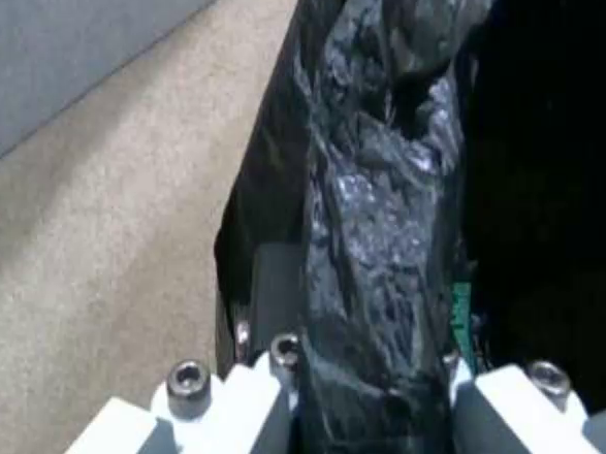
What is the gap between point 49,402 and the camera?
0.431m

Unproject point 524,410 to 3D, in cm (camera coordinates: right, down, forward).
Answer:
(3.5, 2.2, 8.2)

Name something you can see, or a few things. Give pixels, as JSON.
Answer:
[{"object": "black bag liner", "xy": [374, 202]}]

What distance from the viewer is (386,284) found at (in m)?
0.092

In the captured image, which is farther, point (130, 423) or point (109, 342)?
point (109, 342)

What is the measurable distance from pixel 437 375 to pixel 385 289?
0.047ft

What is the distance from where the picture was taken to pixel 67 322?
0.467 metres

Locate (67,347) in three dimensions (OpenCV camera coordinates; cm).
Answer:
(-21.8, 8.3, 45.7)

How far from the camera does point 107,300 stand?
0.482 meters

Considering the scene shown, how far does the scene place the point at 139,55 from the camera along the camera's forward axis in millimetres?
636

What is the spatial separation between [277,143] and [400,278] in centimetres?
5.8

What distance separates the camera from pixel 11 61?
495 mm

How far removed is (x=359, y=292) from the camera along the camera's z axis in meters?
0.092

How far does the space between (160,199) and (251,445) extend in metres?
0.489

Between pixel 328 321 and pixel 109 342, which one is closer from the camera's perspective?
pixel 328 321

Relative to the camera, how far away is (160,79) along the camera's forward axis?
62.4cm

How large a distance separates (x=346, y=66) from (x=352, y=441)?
0.179ft

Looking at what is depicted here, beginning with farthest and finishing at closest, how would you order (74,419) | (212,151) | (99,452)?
(212,151), (74,419), (99,452)
